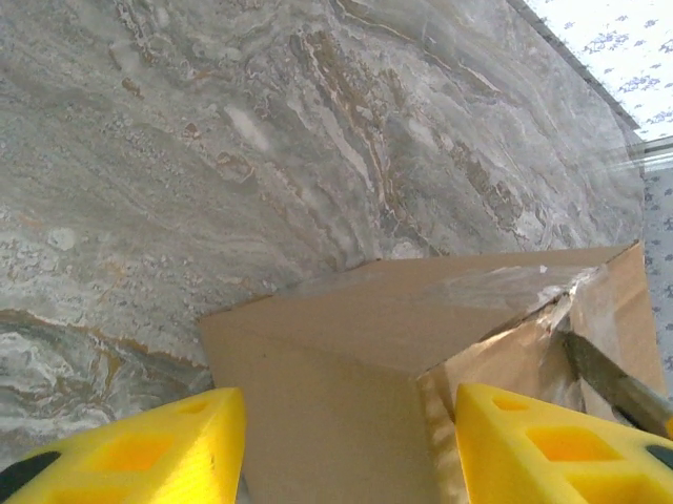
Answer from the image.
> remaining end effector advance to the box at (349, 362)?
1.5cm
